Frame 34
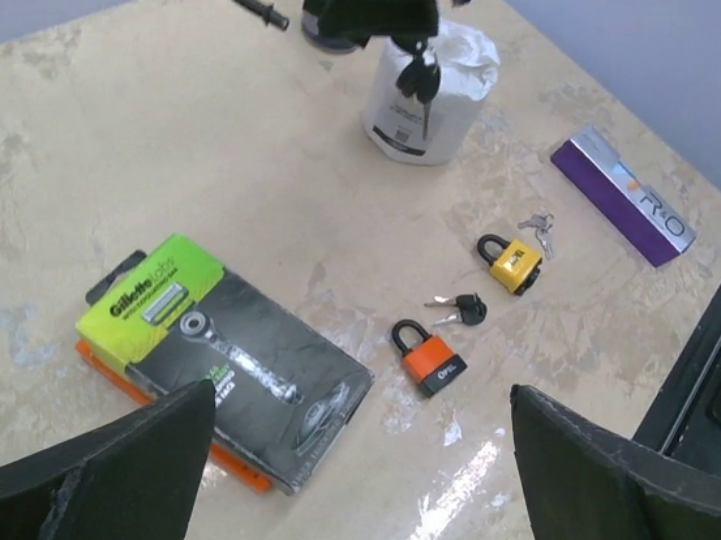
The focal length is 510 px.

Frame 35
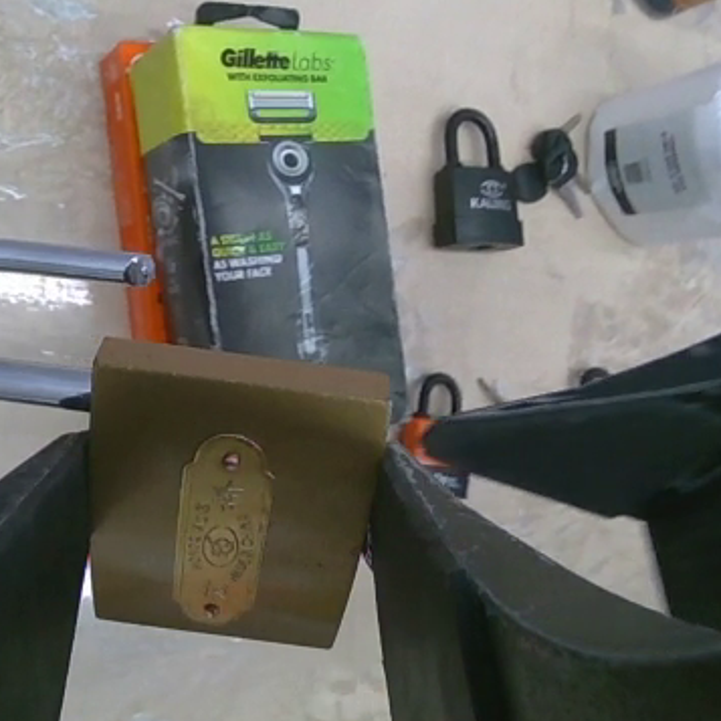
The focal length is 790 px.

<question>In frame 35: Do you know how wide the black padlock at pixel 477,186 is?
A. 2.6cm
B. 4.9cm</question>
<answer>B. 4.9cm</answer>
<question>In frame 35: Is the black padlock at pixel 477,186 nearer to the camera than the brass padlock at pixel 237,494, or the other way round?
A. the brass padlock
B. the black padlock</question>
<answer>A. the brass padlock</answer>
